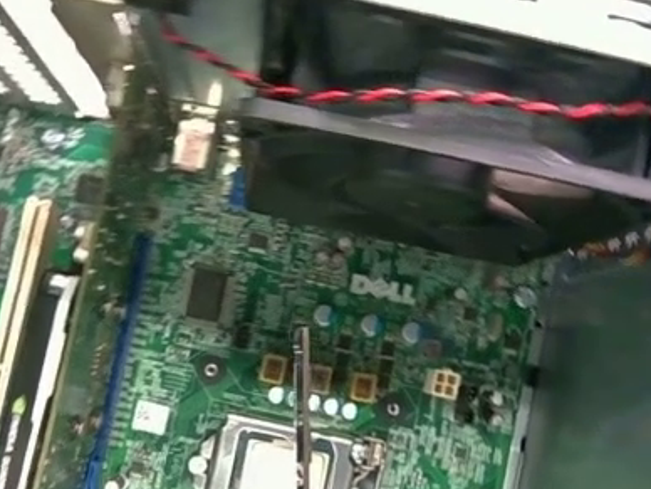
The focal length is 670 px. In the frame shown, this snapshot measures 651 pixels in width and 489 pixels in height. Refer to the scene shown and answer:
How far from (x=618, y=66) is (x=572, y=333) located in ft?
0.48

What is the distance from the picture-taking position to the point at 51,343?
0.623 feet

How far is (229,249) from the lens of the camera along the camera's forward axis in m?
0.27

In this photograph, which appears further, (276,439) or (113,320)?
(276,439)

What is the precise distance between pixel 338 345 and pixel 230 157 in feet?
0.29

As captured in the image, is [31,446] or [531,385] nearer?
[31,446]

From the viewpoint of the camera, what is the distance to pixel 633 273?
0.23 metres

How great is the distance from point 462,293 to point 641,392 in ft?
0.25

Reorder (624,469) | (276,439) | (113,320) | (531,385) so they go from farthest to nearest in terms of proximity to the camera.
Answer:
(531,385), (276,439), (113,320), (624,469)

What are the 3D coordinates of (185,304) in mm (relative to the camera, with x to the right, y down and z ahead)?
(-57, 25, 266)

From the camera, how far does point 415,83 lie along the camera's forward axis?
5.38 inches

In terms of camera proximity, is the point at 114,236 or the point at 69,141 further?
the point at 69,141

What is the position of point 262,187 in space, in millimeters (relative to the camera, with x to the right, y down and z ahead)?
(-19, -17, 199)

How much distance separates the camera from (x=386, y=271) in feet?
0.91

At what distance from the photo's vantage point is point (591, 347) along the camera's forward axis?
0.808ft

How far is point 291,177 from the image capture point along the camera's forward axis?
0.19 m

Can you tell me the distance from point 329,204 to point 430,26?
0.09 metres

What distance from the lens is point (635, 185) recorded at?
13.7cm

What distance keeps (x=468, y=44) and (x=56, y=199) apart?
0.19 m

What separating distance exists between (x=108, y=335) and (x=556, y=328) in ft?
0.58

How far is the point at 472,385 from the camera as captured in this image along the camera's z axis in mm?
267

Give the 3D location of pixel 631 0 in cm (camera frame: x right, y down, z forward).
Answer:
(5.4, -4.3, 12.7)

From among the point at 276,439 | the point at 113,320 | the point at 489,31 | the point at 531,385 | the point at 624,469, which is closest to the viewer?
the point at 489,31
